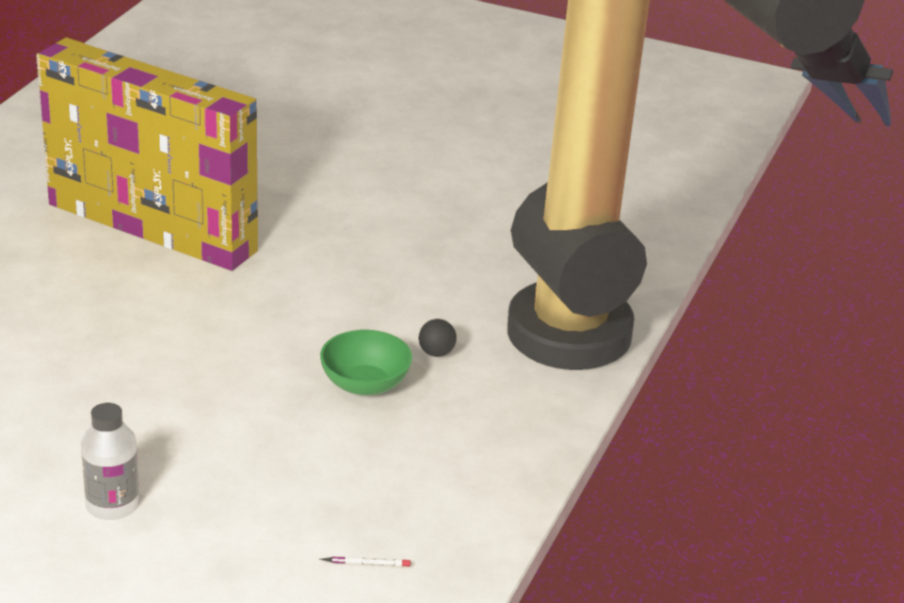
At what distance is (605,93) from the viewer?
6.380ft

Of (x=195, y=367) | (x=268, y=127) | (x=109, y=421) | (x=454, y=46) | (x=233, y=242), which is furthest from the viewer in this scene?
(x=454, y=46)

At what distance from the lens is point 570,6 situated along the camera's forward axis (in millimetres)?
1924

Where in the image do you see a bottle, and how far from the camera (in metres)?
(109, 464), 1.817 metres

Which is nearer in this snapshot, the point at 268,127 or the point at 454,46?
the point at 268,127

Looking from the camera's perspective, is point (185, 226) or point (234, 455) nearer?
point (234, 455)

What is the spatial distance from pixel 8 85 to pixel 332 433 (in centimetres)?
259.6

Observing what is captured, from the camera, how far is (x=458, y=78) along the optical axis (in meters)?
2.678

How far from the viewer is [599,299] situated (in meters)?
2.066

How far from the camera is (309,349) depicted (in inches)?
83.13

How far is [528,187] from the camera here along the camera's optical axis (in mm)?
2434

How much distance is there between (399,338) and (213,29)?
872 millimetres

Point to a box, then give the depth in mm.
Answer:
(151, 152), 2208 mm

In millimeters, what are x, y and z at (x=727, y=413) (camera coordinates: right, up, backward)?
(497, -201, -3428)

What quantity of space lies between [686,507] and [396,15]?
0.979m

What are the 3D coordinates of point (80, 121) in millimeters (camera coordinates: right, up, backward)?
(-439, 213, -2242)

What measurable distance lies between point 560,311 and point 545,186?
0.139m

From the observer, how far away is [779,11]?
1.888 m

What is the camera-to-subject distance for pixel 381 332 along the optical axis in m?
2.083
